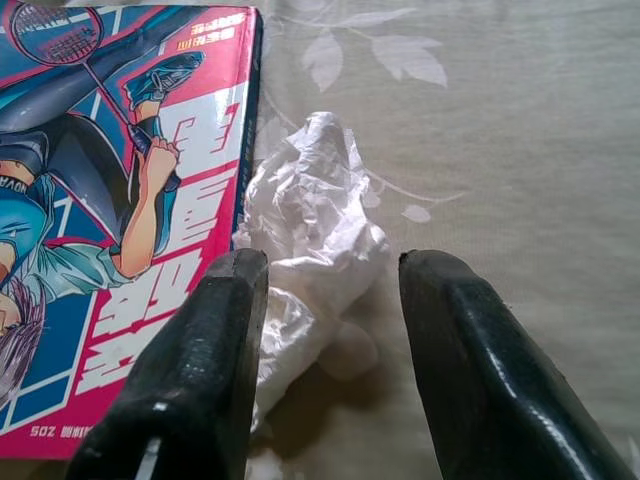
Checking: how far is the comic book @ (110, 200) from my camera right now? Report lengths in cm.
approximately 16.7 centimeters
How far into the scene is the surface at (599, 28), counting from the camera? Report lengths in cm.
approximately 19.9 centimeters
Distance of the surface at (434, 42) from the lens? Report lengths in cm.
approximately 20.2 centimeters
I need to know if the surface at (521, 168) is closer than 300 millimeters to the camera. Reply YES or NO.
YES
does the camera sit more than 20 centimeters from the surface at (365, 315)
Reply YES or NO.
NO
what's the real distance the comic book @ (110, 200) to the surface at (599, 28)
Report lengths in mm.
approximately 247 millimeters
